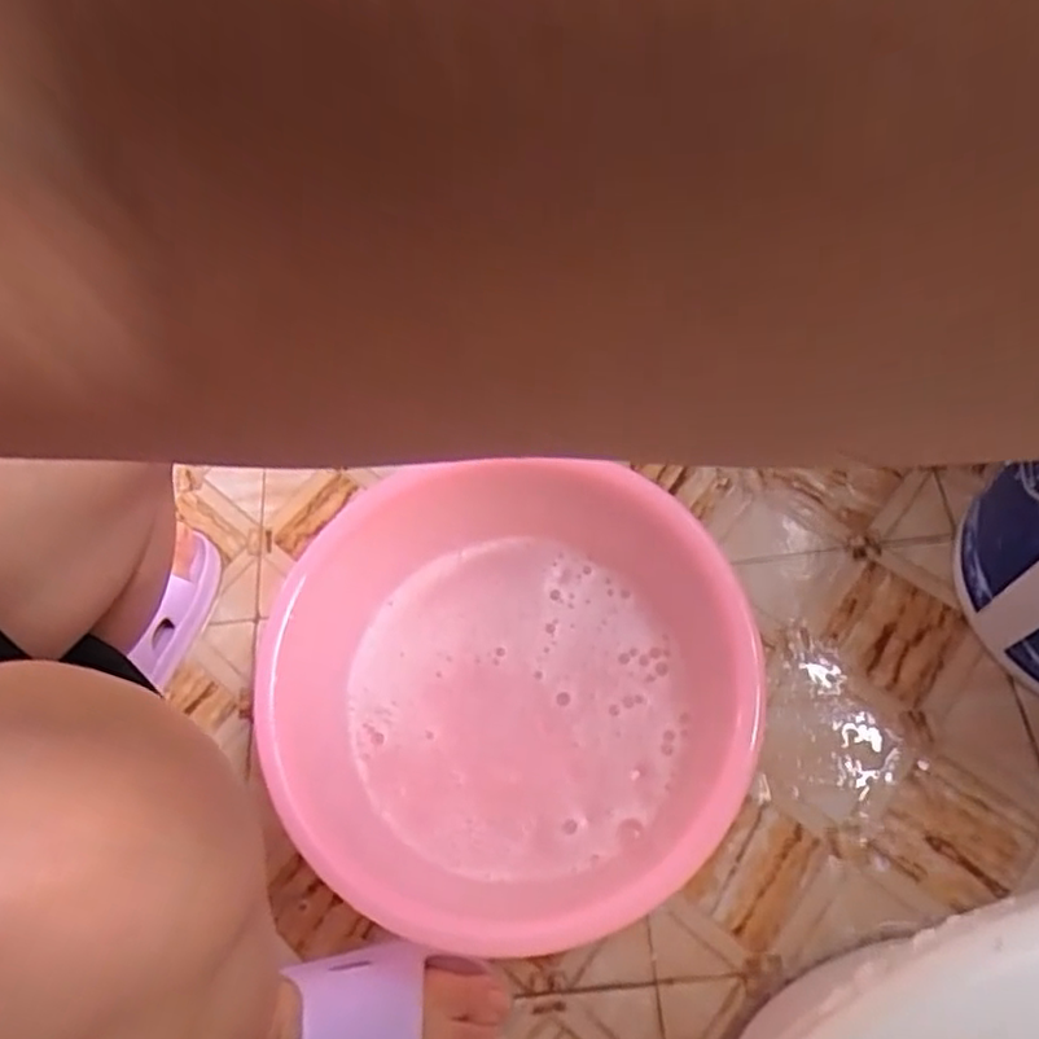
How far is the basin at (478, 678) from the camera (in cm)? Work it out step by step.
Edge pixels: (254, 707), (764, 707)
Physical span ≈ 37.2 cm
Span in pixels = 764 - 254 = 510 px
Focal length ≈ 770 px
Depth = focal length · physical span / span in pixels = 770 · 37.2 / 510 = 56.2 cm
